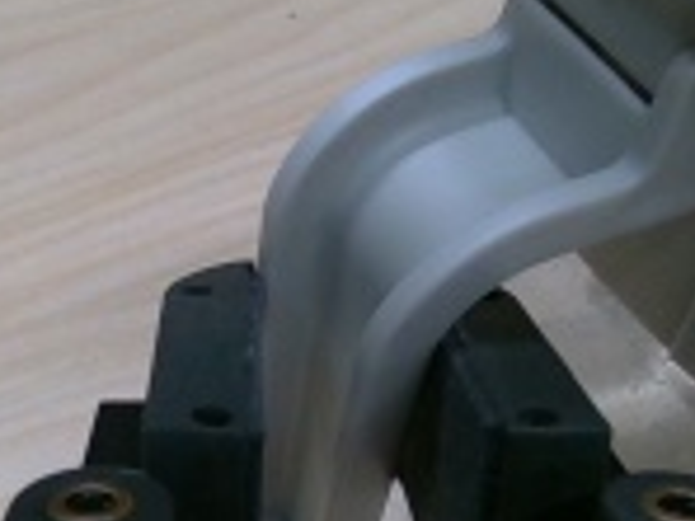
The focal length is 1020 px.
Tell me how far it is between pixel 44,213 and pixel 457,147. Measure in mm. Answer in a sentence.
Pixel 457,147 lies at a distance from pixel 44,213 of about 129 millimeters.
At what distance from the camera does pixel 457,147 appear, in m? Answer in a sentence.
The depth of pixel 457,147 is 0.10 meters.
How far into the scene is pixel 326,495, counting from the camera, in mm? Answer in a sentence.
The distance from the camera to pixel 326,495 is 104 millimeters.
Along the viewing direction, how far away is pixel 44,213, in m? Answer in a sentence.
Pixel 44,213 appears at a camera distance of 0.21 meters.
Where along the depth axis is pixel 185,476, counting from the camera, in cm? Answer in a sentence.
The distance from the camera to pixel 185,476 is 8 centimeters.
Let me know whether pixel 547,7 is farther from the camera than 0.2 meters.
Nope.
